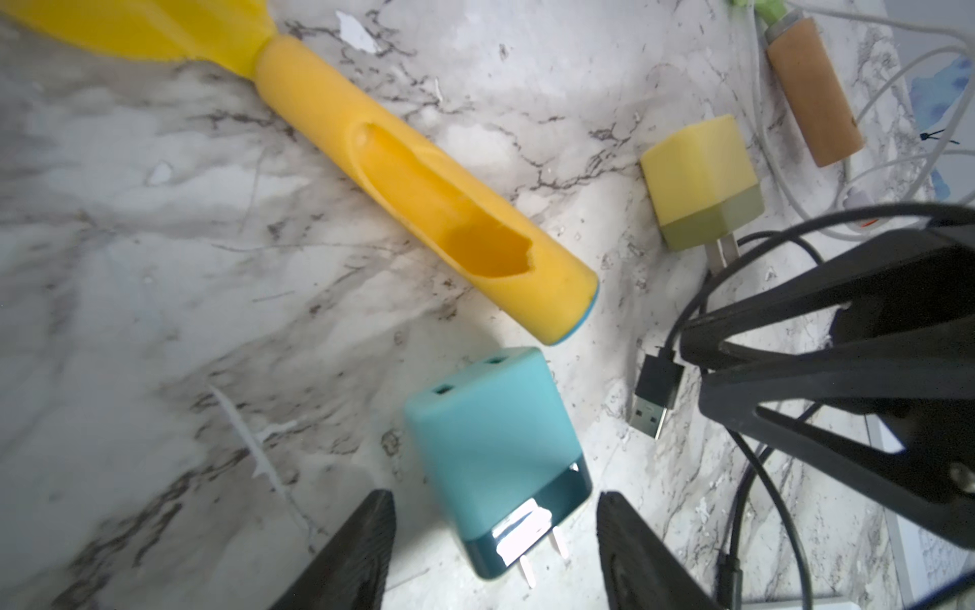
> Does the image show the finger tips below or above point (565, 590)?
The finger tips appear above point (565, 590) in the image.
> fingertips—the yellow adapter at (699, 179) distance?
It's 13.8 cm.
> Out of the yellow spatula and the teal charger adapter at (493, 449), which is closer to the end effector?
It's the teal charger adapter.
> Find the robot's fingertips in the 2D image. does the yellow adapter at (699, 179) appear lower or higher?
In the 2D image, the yellow adapter at (699, 179) appears higher than the robot's fingertips.
